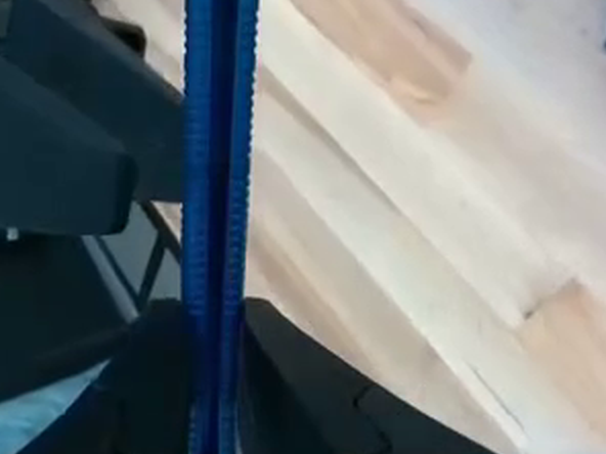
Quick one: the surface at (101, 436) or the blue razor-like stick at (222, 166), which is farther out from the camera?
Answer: blue razor-like stick at (222, 166)
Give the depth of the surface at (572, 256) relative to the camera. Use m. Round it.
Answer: 0.31
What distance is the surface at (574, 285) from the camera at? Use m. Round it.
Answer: 0.31
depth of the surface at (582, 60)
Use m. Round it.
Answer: 0.28
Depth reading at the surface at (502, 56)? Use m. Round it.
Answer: 0.30
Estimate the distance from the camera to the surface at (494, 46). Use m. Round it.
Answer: 0.31
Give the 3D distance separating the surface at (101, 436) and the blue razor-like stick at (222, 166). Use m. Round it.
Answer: 0.04
